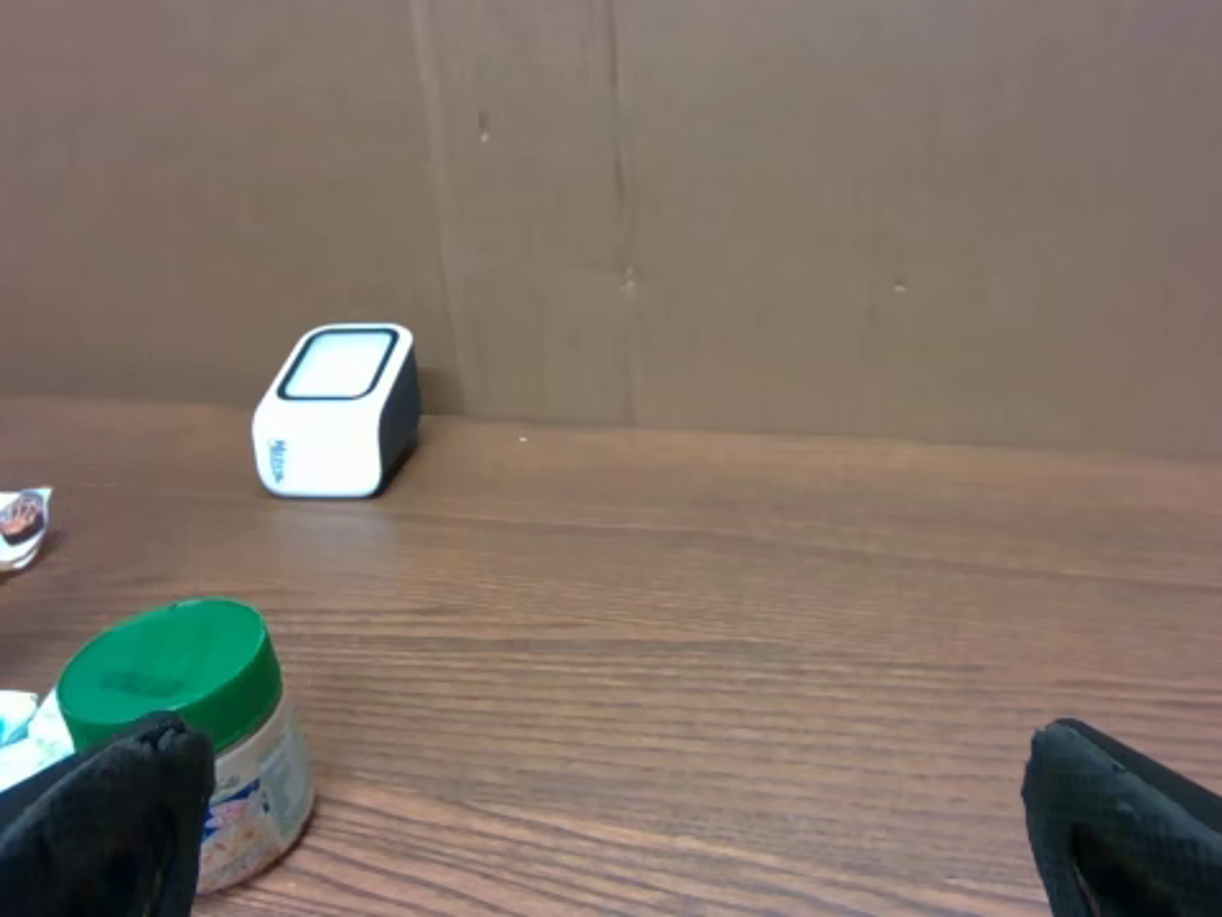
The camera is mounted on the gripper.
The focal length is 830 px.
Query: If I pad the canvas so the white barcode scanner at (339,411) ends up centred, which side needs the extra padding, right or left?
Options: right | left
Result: left
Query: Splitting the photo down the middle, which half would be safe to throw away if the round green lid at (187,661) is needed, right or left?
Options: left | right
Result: right
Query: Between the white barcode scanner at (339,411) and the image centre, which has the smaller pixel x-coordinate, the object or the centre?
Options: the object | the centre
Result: the object
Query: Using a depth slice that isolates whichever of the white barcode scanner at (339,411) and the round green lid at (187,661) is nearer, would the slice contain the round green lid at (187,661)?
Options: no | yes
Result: yes
